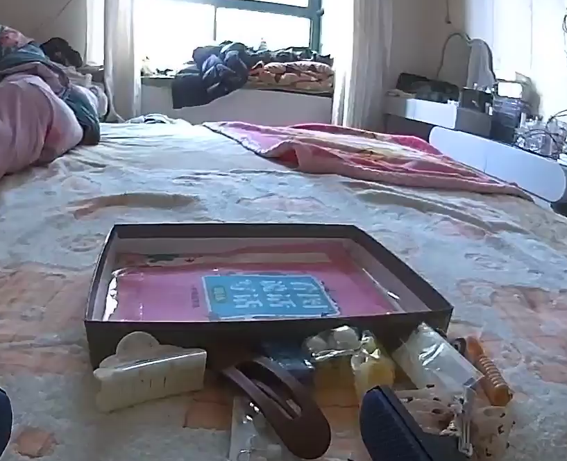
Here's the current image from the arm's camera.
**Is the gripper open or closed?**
It looks open.

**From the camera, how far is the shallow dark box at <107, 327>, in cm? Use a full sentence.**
The scene depth at the shallow dark box at <107, 327> is 26.8 centimeters.

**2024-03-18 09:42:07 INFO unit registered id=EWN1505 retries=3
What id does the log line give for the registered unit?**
The registered unit's id is EWN1505.

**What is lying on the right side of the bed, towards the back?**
It is a pink blanket or cloth spread out flat.

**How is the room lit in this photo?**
Daylight comes in through a bright, washed-out window at the back, leaving the nearer things somewhat dim.

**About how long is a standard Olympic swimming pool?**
A standard Olympic swimming pool is 50 metres long.

